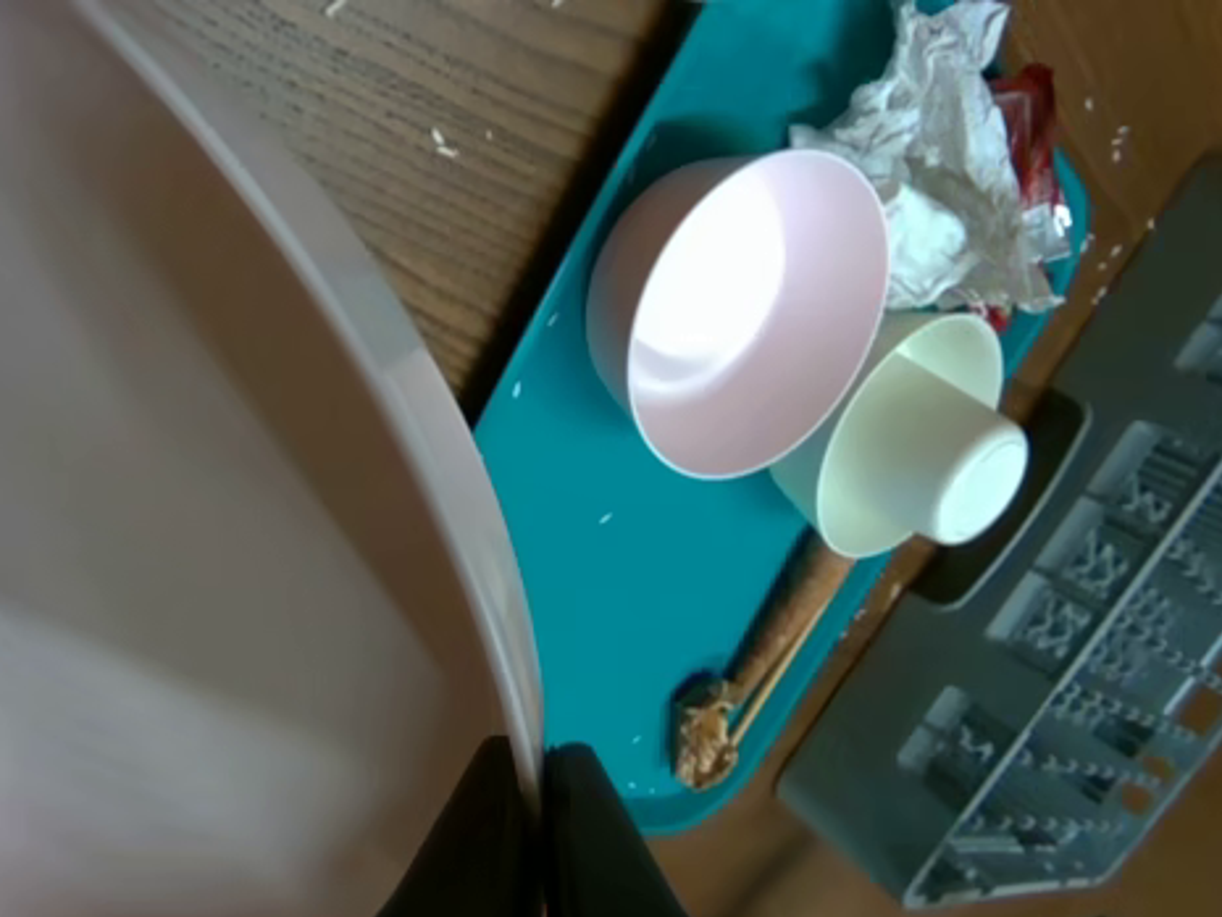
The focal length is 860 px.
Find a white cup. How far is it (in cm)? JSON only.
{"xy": [910, 469], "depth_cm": 34.7}
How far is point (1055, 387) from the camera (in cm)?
52.0
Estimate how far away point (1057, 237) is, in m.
0.416
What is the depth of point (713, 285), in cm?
33.6
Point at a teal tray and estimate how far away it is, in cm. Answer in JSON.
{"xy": [653, 550], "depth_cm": 39.6}
